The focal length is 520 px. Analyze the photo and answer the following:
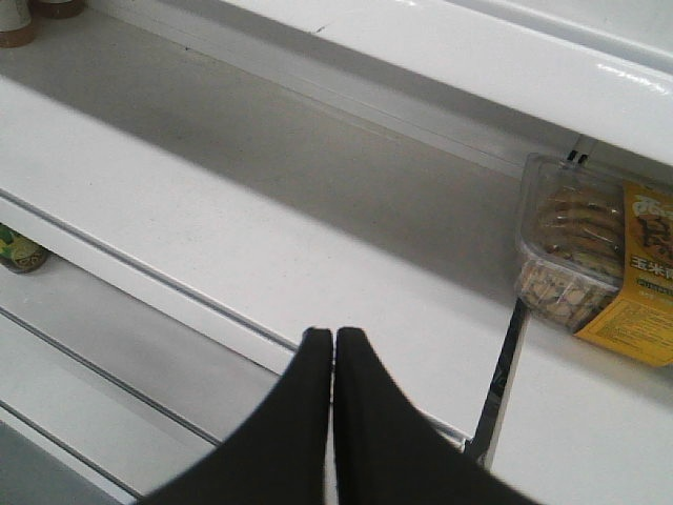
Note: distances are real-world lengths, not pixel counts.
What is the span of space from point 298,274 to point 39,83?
1.410ft

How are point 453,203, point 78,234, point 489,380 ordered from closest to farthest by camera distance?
point 489,380, point 78,234, point 453,203

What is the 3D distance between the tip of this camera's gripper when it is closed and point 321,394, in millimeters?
33

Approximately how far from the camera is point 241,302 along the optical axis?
0.45 m

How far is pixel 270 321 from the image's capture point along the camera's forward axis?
0.44 meters

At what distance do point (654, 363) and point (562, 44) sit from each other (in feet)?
1.18

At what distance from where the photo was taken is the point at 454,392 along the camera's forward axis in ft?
1.36

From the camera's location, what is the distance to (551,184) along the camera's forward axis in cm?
48.5

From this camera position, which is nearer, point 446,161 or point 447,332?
point 447,332

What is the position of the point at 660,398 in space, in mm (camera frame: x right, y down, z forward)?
(270, 134, 436)

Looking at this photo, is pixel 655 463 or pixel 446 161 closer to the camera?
pixel 655 463

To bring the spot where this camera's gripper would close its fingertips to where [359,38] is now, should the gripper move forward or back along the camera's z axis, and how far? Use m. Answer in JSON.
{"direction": "forward", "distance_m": 0.100}

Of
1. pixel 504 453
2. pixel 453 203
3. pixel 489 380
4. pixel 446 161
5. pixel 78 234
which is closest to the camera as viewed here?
pixel 504 453

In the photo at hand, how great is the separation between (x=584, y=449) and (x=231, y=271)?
319 mm

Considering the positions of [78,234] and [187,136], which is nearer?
[78,234]

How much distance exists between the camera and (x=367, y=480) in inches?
2.49

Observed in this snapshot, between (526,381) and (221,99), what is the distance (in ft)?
1.59

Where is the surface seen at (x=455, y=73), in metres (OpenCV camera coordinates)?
(0.048, -0.066, 0.209)

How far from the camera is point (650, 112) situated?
187 mm

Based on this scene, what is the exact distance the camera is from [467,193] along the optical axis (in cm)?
59.9

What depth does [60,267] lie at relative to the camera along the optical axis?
82.6 centimetres

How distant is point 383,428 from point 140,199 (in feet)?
1.62

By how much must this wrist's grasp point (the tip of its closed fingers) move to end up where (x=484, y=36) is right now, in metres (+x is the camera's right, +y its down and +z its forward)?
(0.056, -0.107, 0.079)

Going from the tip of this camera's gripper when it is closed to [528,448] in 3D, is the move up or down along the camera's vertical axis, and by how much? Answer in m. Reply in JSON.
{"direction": "down", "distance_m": 0.128}

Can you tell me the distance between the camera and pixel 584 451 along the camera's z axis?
0.40 meters

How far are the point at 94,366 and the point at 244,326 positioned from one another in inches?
15.50

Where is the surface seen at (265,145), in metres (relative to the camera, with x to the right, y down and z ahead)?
(-0.083, -0.108, 0.612)
